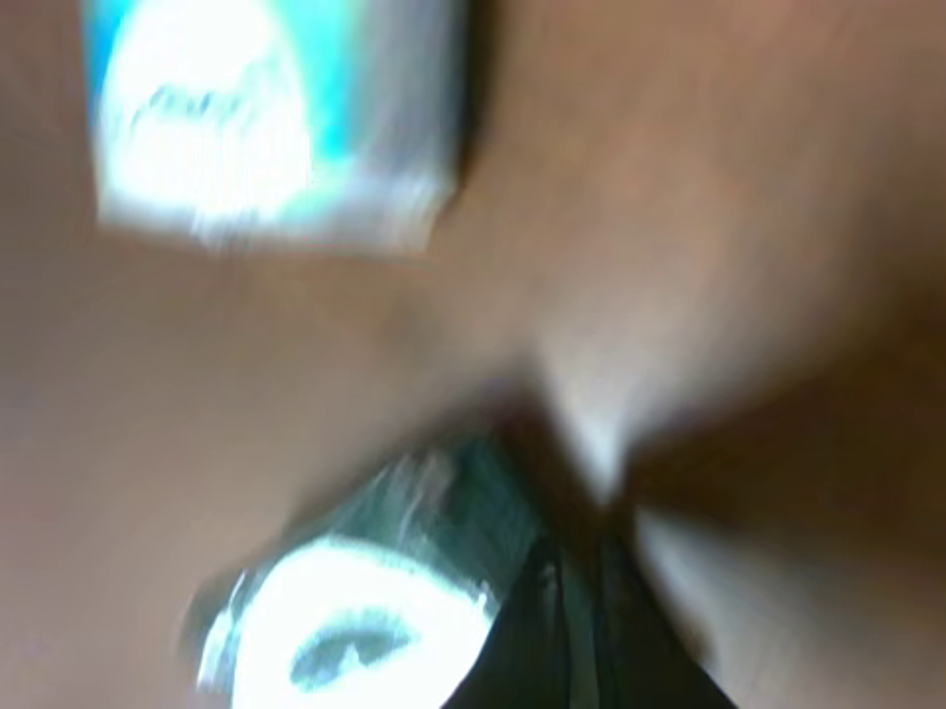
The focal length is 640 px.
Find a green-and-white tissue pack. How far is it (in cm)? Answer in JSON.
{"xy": [274, 105], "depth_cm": 8.5}
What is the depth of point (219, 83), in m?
0.09
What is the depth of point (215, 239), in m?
0.13
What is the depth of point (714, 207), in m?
0.10
